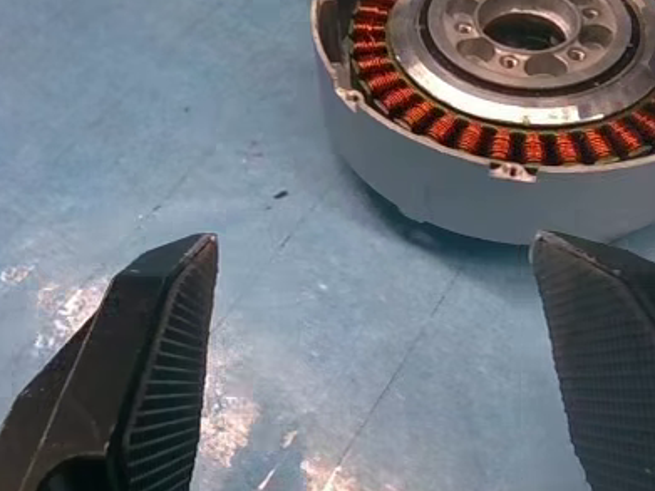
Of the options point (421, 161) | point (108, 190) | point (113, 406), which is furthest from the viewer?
point (108, 190)

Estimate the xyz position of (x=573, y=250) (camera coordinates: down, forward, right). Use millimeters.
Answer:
(1, 93, 34)

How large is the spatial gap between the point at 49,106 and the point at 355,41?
9.3cm

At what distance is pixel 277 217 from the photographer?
16.1 centimetres

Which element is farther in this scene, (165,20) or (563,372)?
(165,20)

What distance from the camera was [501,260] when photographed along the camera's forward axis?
15.1 cm

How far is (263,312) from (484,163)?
0.193 feet

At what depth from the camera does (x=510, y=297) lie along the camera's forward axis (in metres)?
0.146

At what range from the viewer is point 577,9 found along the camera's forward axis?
149mm

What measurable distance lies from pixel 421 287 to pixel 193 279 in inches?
2.83

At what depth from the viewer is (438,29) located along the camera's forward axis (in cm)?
15.0

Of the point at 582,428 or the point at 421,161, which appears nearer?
the point at 582,428

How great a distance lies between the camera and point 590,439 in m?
0.089

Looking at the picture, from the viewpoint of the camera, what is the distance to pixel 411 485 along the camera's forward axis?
0.427ft

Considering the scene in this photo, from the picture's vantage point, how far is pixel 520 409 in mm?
135

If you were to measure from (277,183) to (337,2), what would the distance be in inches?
1.87

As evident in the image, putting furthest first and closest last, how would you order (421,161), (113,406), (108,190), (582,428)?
(108,190), (421,161), (582,428), (113,406)

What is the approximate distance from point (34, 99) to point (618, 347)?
0.559 ft

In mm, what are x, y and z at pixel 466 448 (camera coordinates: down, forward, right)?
(39, 132, 27)

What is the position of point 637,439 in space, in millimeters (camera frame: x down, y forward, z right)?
(21, 77, 34)

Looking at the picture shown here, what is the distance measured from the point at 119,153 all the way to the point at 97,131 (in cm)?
1.1

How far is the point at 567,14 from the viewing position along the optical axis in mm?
152
